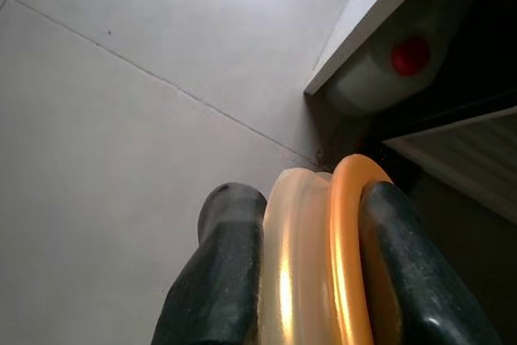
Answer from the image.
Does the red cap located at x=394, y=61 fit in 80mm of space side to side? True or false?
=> true
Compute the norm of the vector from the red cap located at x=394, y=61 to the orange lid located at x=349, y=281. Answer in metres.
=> 0.409m
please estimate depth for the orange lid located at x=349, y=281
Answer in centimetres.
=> 6.7cm
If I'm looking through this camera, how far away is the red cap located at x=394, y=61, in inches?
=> 16.7in
